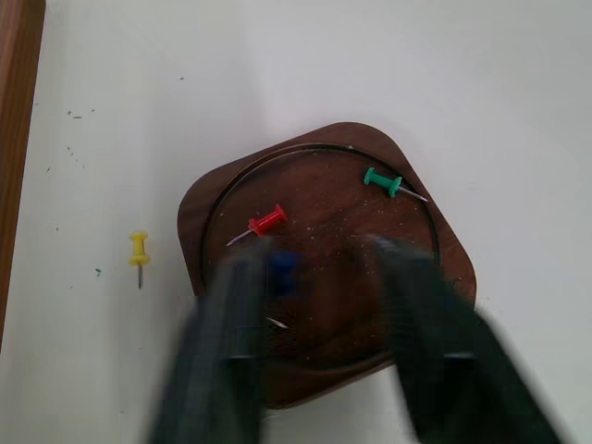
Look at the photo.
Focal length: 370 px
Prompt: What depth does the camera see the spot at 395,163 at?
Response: It's about 15cm away.

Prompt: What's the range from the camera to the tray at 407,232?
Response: Its depth is about 14cm.

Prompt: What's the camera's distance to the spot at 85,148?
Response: I'd estimate 18cm.

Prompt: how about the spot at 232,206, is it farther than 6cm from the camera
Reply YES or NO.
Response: YES

